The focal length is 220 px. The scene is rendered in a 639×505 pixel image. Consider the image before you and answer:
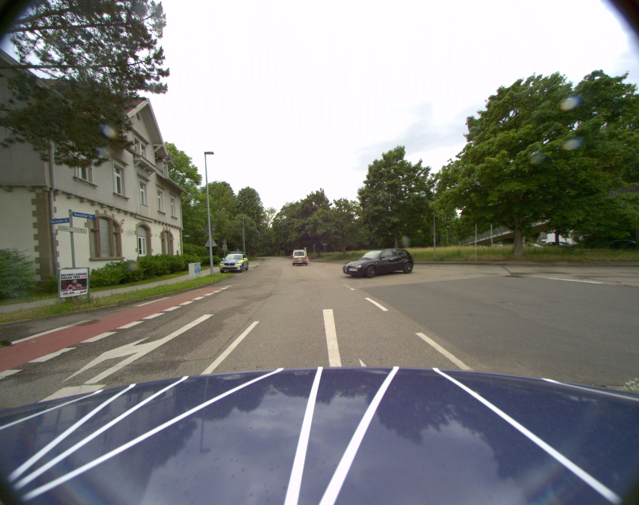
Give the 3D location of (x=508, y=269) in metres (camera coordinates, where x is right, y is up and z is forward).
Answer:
(11.78, -0.89, 14.04)

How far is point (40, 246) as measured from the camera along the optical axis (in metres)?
9.99

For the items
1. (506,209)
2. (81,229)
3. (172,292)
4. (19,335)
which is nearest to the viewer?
(19,335)

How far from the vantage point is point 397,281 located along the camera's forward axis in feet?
34.7

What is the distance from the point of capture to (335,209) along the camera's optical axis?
1476 inches

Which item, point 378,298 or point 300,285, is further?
point 300,285

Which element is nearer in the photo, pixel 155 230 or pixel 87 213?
pixel 87 213

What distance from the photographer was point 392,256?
475 inches

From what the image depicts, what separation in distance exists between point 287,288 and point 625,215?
71.3ft

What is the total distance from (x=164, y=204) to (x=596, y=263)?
34545mm

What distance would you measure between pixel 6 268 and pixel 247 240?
43.9 metres

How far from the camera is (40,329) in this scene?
573 cm

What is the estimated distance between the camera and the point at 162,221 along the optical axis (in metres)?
21.1

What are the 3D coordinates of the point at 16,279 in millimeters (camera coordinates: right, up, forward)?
(-10917, -860, 8057)

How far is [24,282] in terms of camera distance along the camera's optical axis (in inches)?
321

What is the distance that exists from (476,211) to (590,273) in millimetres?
9192

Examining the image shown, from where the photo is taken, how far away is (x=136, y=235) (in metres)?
17.0

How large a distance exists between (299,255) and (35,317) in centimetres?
2217

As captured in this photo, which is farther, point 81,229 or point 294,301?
point 81,229

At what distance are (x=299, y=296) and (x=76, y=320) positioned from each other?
6.59 metres

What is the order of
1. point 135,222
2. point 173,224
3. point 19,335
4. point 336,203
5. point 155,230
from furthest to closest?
point 336,203 → point 173,224 → point 155,230 → point 135,222 → point 19,335

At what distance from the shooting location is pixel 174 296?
30.9 feet

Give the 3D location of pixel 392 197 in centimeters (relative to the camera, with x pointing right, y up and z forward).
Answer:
(724, 571, 2250)
